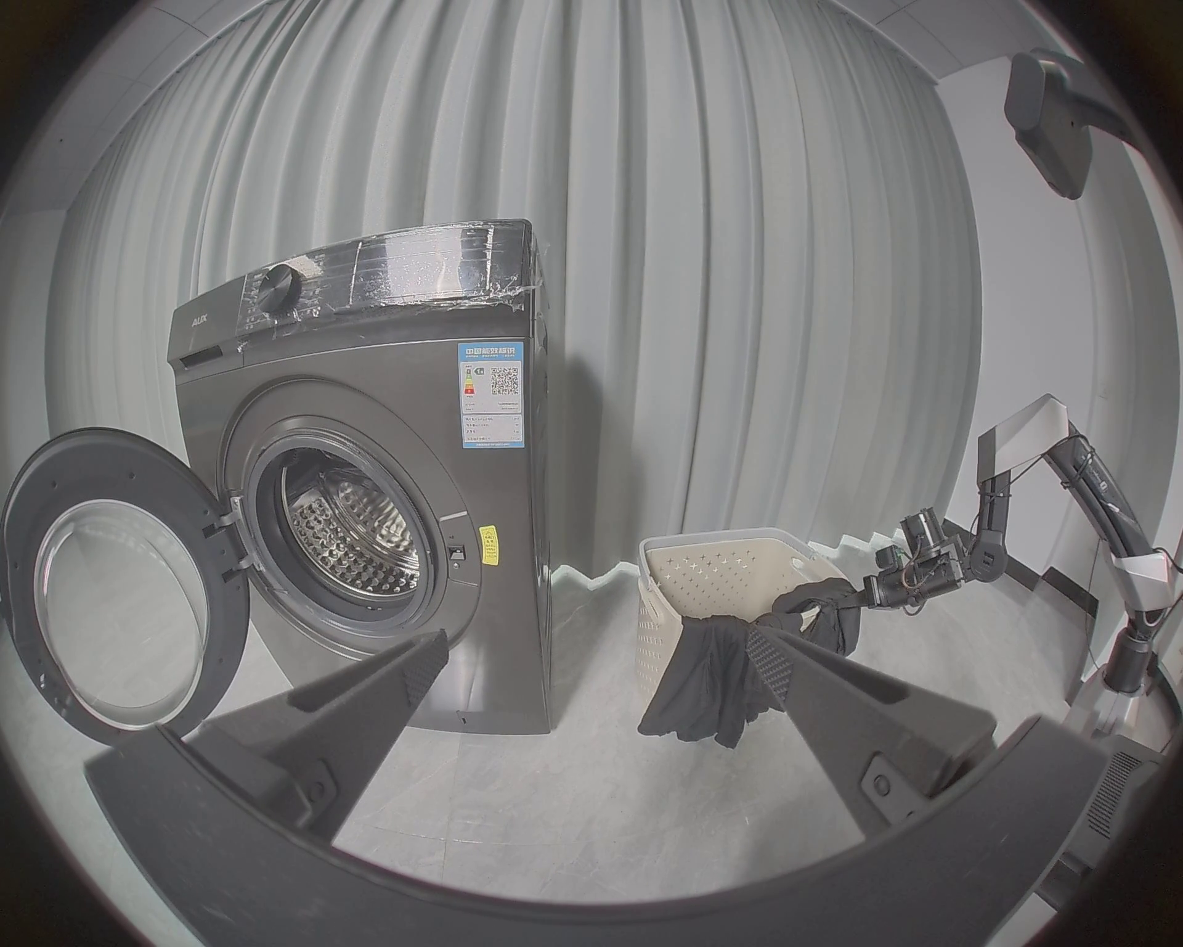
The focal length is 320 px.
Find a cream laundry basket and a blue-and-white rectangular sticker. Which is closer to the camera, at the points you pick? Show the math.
Cream laundry basket: at (708, 574), depth ~ 70.5 cm
Blue-and-white rectangular sticker: at (493, 393), depth ~ 31.7 cm
Depths: 31.7 < 70.5
Closer to the camera: blue-and-white rectangular sticker
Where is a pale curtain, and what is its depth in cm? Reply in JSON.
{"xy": [739, 246], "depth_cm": 75.9}
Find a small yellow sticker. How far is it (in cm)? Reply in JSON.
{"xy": [489, 544], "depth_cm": 37.2}
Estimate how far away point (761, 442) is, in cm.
99.1
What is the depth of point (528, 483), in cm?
35.6
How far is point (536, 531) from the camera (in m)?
0.391
